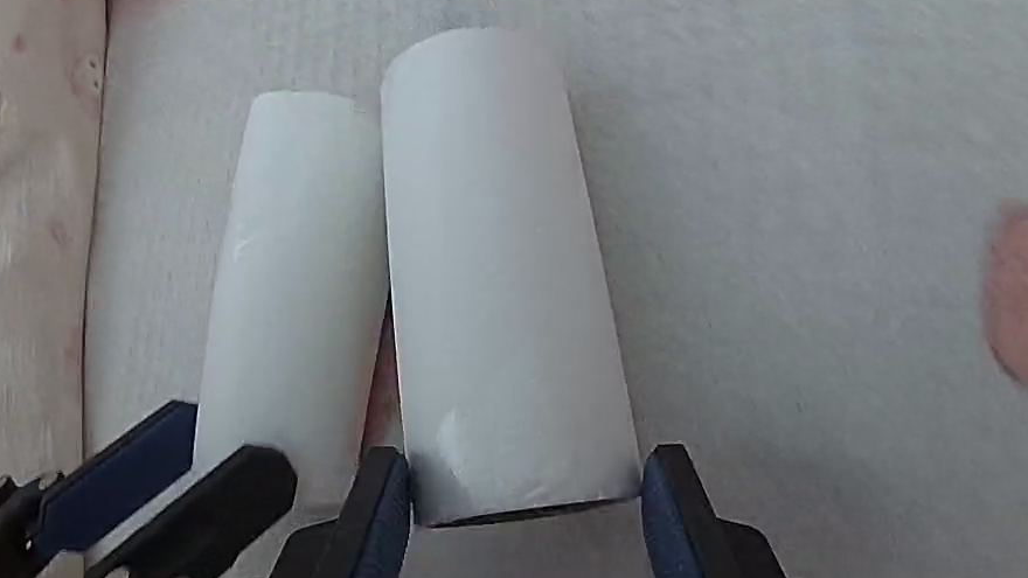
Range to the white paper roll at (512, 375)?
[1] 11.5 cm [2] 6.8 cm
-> [1]
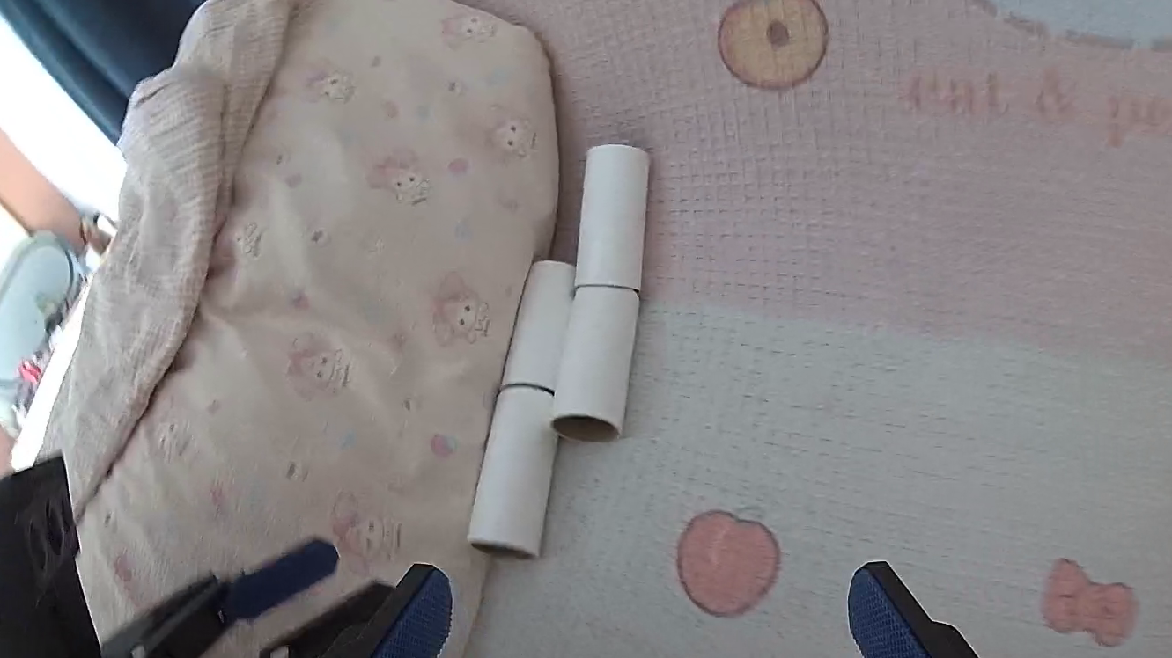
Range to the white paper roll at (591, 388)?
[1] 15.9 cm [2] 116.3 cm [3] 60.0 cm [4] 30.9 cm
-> [4]
